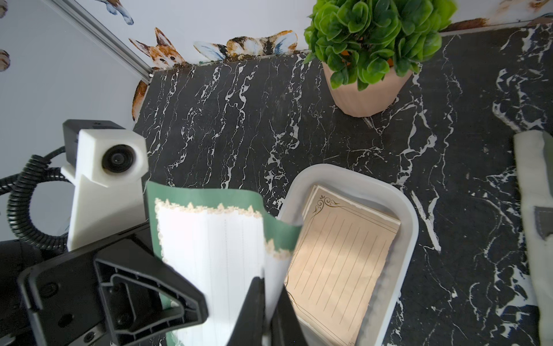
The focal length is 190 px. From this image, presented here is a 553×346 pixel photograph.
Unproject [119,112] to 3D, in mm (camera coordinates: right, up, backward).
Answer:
(-474, 188, -618)

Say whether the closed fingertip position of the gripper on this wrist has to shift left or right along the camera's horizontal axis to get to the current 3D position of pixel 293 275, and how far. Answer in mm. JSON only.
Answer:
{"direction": "right", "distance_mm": 38}

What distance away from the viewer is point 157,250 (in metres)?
0.122

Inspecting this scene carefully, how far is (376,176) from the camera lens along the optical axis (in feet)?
1.035

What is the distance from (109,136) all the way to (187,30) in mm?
496

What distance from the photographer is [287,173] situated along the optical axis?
0.375m

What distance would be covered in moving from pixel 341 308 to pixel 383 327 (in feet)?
0.224

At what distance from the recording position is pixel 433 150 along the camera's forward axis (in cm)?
29.5

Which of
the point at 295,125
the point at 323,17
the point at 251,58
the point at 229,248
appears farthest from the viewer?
the point at 251,58

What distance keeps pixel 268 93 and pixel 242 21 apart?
0.156 meters

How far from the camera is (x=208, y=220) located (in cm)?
10.4

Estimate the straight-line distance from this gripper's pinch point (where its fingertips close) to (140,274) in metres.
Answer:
0.079

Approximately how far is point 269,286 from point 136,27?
0.691m

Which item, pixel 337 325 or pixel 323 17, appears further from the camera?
pixel 337 325

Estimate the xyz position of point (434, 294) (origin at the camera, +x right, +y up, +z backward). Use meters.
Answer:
(0.218, -0.145, -0.252)

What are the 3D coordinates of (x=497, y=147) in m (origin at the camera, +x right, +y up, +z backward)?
(0.317, 0.036, -0.267)

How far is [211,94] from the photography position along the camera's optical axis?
0.516m

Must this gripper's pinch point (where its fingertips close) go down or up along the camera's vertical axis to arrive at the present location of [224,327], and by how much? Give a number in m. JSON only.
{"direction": "down", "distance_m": 0.030}

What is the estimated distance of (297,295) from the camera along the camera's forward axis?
0.969 ft

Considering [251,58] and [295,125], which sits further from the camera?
[251,58]

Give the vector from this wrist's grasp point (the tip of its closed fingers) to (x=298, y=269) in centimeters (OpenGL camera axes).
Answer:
(4.7, -8.7, -20.8)

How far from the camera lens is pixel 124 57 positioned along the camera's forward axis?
59.6 cm

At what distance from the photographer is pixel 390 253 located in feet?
0.861

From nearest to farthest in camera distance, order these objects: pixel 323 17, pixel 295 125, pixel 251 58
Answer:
pixel 323 17 → pixel 295 125 → pixel 251 58

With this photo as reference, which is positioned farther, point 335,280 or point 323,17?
point 335,280

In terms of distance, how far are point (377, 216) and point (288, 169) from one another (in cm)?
16.6

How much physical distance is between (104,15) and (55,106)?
0.252 m
